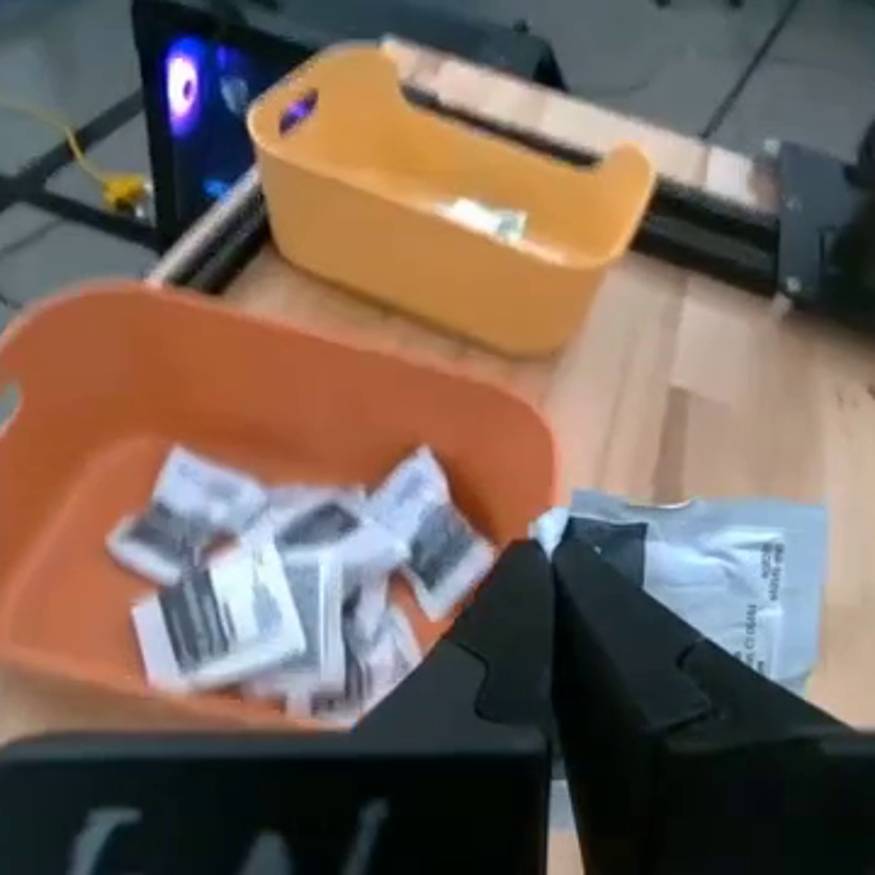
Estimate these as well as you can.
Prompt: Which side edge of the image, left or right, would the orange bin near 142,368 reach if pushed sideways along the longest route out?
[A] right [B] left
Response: [A]

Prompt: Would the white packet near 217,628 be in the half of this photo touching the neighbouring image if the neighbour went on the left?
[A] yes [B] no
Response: [A]

